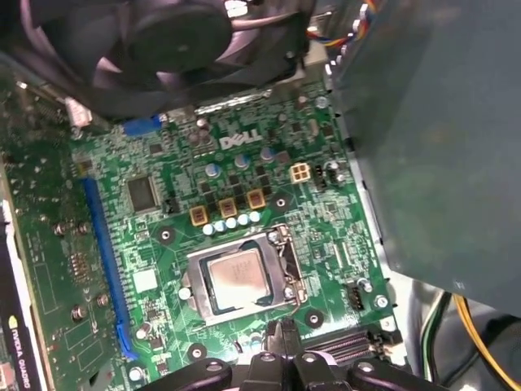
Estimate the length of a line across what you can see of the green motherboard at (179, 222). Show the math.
Real size ≈ 17.9 cm
Edge pixels: (24, 259), (354, 182)
Size in pixels = √((354 - 24)² + (259 - 182)²) = 339 px
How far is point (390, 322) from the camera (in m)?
0.202
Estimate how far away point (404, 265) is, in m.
0.189
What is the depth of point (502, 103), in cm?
9.1
